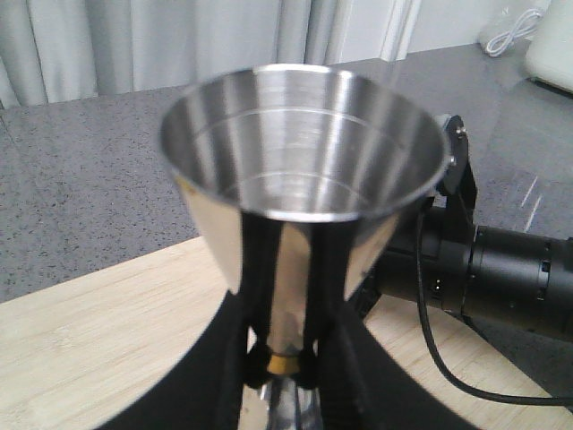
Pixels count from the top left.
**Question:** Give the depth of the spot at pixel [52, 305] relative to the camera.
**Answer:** Around 29.0 centimetres

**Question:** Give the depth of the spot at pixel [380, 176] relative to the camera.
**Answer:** Around 10.3 centimetres

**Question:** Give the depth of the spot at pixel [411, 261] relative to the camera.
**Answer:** Around 25.8 centimetres

